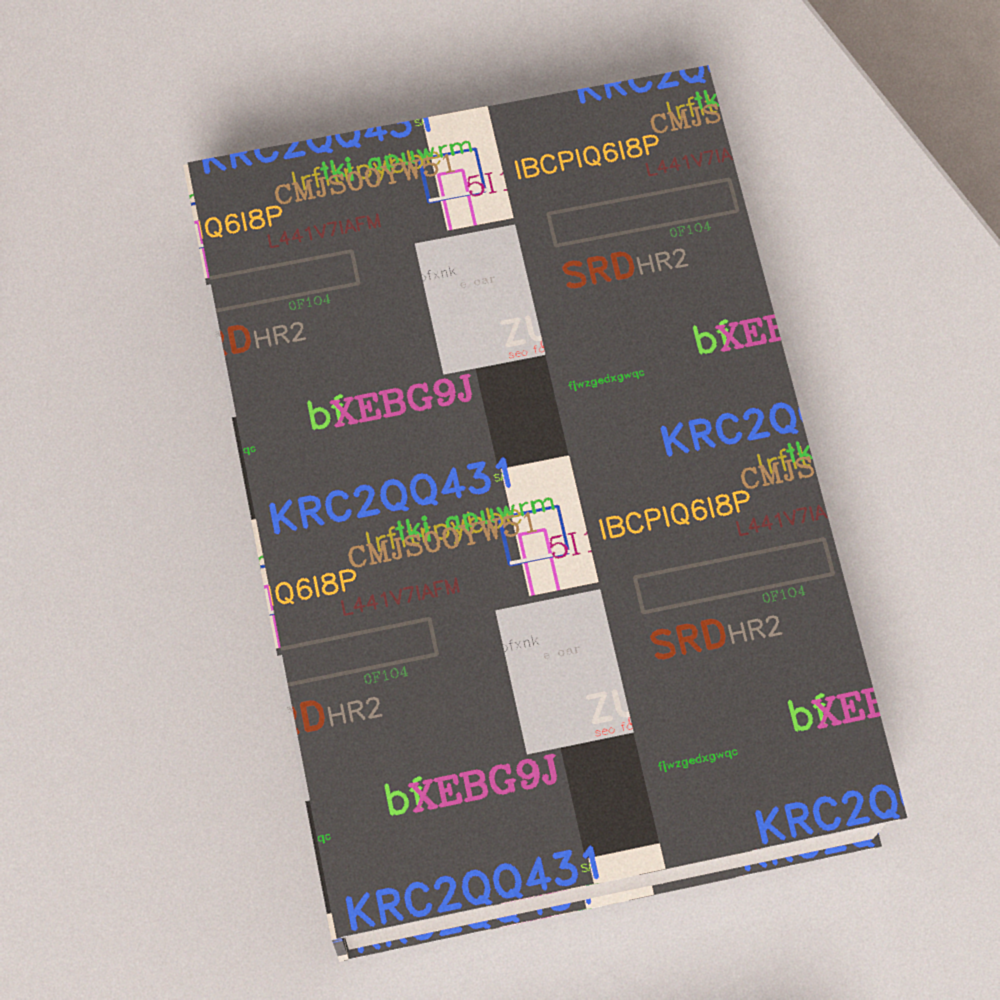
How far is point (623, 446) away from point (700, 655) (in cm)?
4.8

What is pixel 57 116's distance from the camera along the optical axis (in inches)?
23.37

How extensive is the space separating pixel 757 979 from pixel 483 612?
98 millimetres

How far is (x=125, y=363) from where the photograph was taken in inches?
22.63

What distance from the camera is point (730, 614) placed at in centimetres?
52.3

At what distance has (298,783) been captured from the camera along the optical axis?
0.55 m

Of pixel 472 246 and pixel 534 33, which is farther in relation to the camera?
pixel 534 33

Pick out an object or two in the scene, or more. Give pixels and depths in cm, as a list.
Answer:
- book [535, 513]: 52.9 cm

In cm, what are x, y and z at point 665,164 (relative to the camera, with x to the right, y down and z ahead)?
(3.6, -7.4, 55.4)

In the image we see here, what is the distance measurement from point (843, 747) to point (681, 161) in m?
0.14

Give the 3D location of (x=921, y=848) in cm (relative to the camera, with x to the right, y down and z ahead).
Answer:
(9.1, 7.5, 54.3)

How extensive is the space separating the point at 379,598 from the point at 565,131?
0.11m

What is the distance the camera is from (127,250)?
1.914 feet

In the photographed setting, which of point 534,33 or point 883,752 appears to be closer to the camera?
point 883,752

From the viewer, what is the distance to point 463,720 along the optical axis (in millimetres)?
516

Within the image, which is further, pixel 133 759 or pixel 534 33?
pixel 534 33

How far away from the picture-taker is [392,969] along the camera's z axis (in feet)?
1.75

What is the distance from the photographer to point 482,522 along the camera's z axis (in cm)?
52.9
